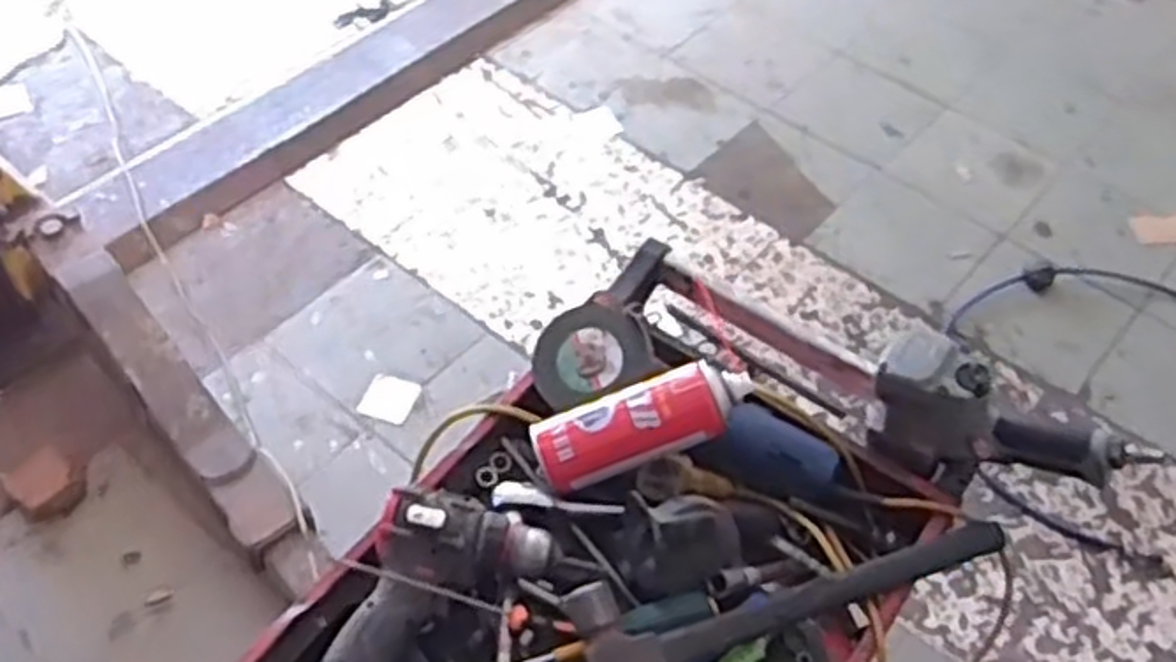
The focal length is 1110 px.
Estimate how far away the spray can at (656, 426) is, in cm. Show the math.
Edges: (539, 465), (753, 382)
Real size across the view ≈ 19.2 cm
Size in pixels = √((753 − 539)² + (465 − 382)²) = 230 px
Depth = focal length × real size / size in pixels = 1110 × 19.2 / 230 = 92.7 cm
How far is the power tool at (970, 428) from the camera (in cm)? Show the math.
Edges: (878, 361), (1107, 484)
Real size across the view ≈ 21.5 cm
Size in pixels = √((1107 − 878)² + (484 − 361)²) = 260 px
Depth = focal length × real size / size in pixels = 1110 × 21.5 / 260 = 91.8 cm
